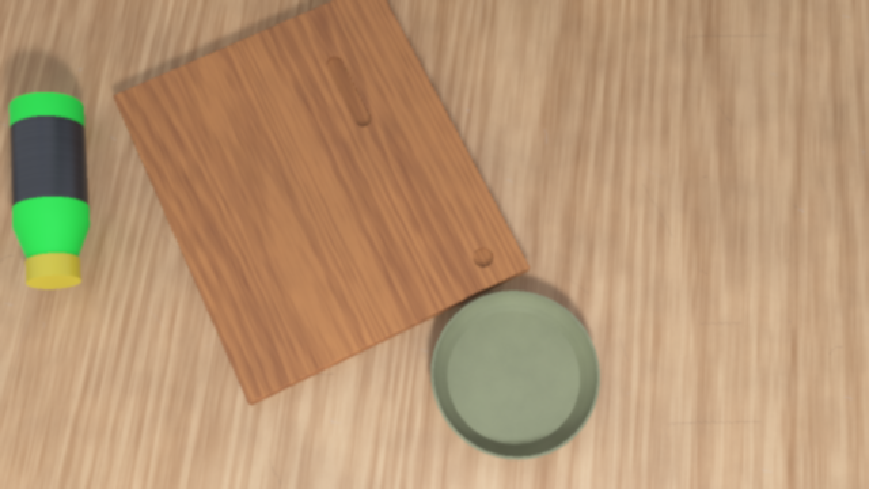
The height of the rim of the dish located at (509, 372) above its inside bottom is 13 millimetres.
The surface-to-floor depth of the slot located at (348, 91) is 4 millimetres.
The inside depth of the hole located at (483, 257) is 4 millimetres.
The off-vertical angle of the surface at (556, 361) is 90 deg.
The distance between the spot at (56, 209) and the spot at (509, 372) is 277 millimetres.
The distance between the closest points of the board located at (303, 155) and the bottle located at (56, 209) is 19 millimetres.
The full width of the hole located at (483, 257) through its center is 12 millimetres.
